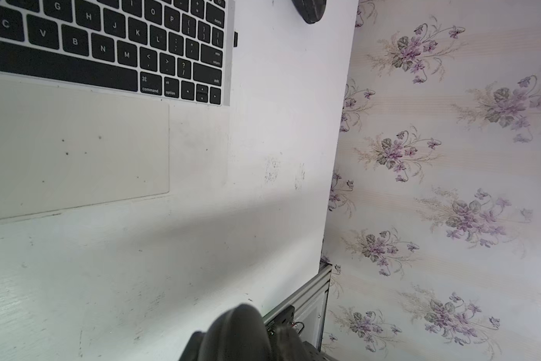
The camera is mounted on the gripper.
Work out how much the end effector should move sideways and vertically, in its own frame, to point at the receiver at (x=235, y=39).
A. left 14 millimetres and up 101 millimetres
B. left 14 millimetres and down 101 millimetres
A. left 14 millimetres and up 101 millimetres

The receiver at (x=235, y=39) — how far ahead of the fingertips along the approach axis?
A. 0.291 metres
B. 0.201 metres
A. 0.291 metres

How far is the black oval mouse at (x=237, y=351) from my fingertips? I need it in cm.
1.6 centimetres

